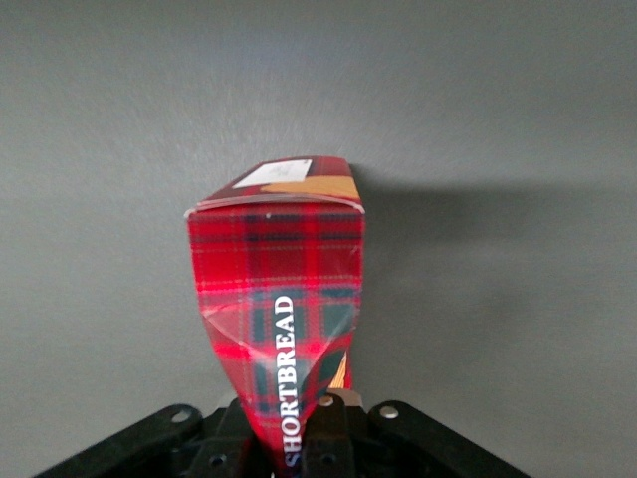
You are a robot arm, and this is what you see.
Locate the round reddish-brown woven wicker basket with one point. I don't see any round reddish-brown woven wicker basket in this image.
